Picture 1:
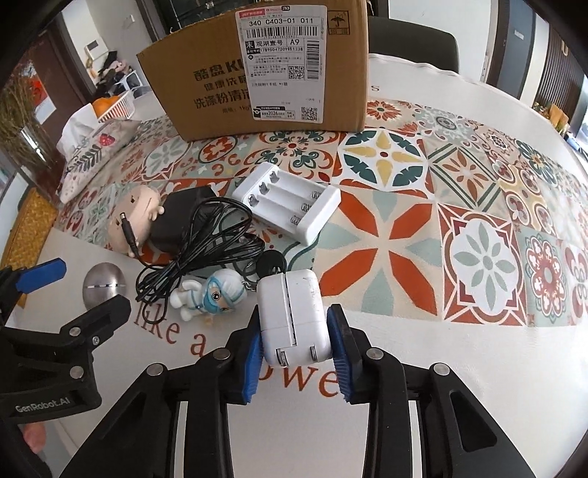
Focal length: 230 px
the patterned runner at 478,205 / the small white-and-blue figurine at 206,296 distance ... 23.0cm.
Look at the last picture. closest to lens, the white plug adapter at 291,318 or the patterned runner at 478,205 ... The white plug adapter.
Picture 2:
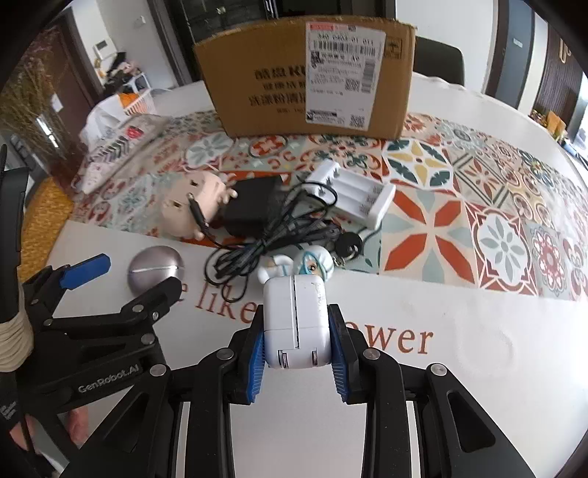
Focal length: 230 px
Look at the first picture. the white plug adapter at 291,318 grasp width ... 2.9cm.
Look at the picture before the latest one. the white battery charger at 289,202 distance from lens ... 17.0cm.
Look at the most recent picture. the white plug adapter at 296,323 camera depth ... 9.2cm.
